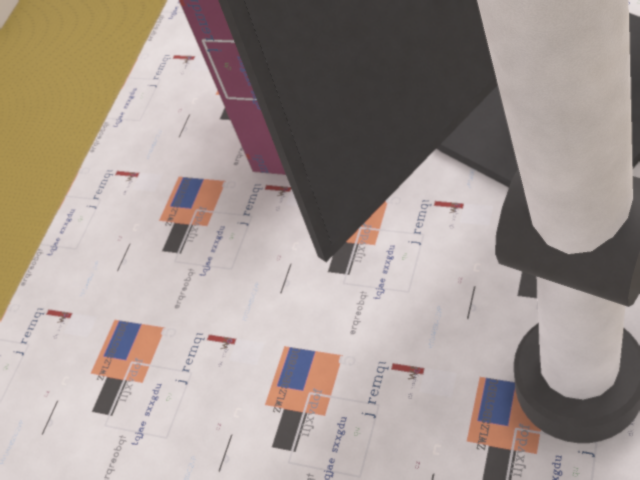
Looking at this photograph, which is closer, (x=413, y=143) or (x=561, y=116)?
(x=561, y=116)

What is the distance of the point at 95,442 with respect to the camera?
0.710 meters

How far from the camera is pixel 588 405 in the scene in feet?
1.988

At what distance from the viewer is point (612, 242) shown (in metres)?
0.456

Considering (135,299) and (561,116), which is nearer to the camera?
(561,116)

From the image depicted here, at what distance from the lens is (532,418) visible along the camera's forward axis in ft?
2.077

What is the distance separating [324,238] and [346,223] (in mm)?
21

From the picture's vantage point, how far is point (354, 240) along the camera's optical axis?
76.8cm

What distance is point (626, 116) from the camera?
1.238 ft

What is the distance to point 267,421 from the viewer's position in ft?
2.260

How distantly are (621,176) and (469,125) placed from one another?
395 millimetres

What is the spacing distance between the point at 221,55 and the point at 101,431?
308 mm

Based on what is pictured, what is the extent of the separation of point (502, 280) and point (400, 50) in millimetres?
230

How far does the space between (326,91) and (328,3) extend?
5.5 centimetres

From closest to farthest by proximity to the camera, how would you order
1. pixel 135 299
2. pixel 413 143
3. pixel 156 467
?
1. pixel 413 143
2. pixel 156 467
3. pixel 135 299

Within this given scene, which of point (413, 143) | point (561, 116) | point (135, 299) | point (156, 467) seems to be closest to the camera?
point (561, 116)

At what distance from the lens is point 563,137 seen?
36.5cm

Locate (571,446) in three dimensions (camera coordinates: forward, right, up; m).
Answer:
(0.628, 0.173, -0.142)

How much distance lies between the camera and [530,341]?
2.105ft

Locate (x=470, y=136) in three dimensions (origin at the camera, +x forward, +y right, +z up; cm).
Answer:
(79.2, 13.0, 9.0)

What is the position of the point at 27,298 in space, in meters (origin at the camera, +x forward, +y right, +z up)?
(0.808, -0.258, -0.052)

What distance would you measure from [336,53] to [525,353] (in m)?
0.256
